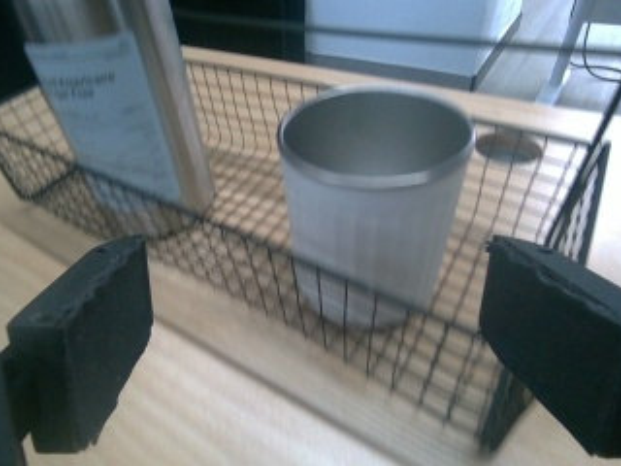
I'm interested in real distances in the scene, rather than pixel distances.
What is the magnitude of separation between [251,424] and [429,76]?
1.842 meters

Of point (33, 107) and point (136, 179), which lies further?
point (33, 107)

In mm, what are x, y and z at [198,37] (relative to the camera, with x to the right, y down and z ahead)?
(-392, -684, 1447)

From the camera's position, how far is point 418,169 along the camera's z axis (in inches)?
9.26

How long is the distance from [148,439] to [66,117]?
18.1 cm

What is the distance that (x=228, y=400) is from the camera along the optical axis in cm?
20.9

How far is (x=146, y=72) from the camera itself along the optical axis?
0.227 m

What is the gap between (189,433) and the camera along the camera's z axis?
0.649 ft

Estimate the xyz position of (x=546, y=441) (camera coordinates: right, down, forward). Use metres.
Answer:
(0.103, 0.091, 0.192)

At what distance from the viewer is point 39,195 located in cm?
33.5

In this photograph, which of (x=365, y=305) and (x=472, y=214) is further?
(x=472, y=214)

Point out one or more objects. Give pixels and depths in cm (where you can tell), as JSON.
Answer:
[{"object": "tall steel tumbler", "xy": [115, 96], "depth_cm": 22.4}, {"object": "black wire basket", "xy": [548, 183]}, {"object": "short open steel cup", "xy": [373, 191], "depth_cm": 17.0}]

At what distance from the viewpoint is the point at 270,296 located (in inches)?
10.05

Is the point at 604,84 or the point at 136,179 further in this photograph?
the point at 604,84

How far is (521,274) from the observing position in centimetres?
8.5

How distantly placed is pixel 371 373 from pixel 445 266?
8.6 cm

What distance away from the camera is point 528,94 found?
1.731 meters

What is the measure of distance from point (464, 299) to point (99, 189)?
238mm
